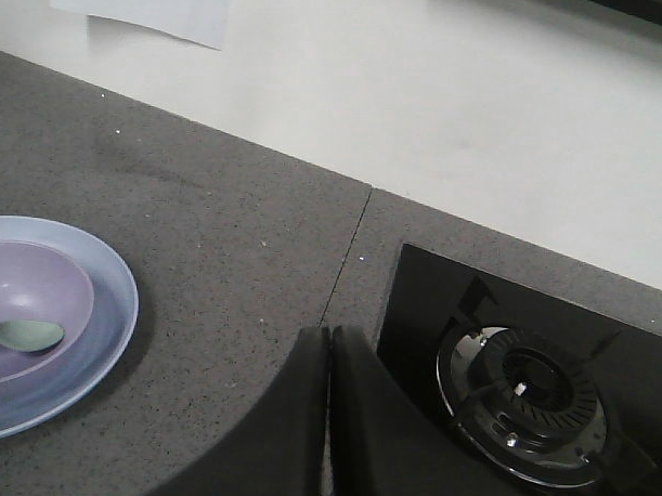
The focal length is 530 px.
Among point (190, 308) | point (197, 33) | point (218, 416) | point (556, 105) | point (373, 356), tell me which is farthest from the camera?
point (197, 33)

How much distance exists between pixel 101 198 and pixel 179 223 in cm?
8.7

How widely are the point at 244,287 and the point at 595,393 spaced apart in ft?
1.091

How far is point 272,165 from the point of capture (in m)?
0.700

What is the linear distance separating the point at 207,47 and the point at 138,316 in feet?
1.193

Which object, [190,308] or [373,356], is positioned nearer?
[373,356]

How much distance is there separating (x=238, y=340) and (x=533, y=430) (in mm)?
256

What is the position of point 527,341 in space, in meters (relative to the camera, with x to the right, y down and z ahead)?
(0.184, 0.088, 0.513)

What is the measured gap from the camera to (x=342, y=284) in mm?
568

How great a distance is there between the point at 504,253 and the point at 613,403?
0.728 feet

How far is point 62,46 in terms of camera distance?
722 mm

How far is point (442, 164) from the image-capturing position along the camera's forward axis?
675mm

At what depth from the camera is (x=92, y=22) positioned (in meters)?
0.688

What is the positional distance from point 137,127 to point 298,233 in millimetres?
265

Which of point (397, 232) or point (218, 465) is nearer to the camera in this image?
point (218, 465)

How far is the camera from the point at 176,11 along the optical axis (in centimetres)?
63.8

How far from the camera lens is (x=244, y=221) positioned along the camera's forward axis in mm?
605

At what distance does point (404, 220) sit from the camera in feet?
2.229

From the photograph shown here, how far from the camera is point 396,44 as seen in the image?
60.4cm

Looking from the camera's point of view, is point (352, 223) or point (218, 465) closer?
point (218, 465)

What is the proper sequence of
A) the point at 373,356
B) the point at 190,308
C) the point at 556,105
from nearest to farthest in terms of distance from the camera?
the point at 373,356, the point at 190,308, the point at 556,105

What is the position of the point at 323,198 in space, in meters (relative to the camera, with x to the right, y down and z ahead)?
(-0.010, -0.062, 0.672)

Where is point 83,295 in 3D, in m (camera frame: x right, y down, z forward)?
(-0.192, 0.036, 0.424)
